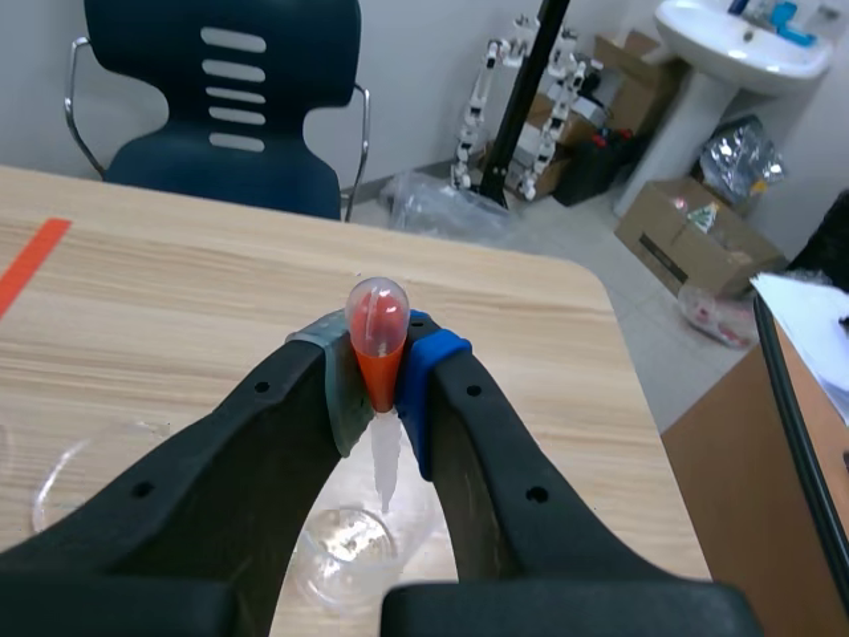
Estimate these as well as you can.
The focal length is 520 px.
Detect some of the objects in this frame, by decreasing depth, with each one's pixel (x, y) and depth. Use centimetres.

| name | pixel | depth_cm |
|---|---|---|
| cardboard box | [577, 129] | 188.8 |
| clear plastic bag | [739, 162] | 188.6 |
| cardboard box | [645, 90] | 187.5 |
| clear plastic bag | [418, 203] | 166.8 |
| clear plastic bag | [732, 323] | 165.2 |
| cardboard box | [722, 262] | 163.9 |
| white sink | [722, 45] | 158.3 |
| white humanoid robot | [568, 73] | 156.6 |
| dark blue chair | [240, 80] | 97.3 |
| white paper sheet | [809, 313] | 64.5 |
| orange tape strip | [12, 282] | 39.8 |
| clear plastic cup | [349, 552] | 32.2 |
| clear petri dish | [346, 556] | 32.0 |
| clear petri dish | [85, 467] | 31.9 |

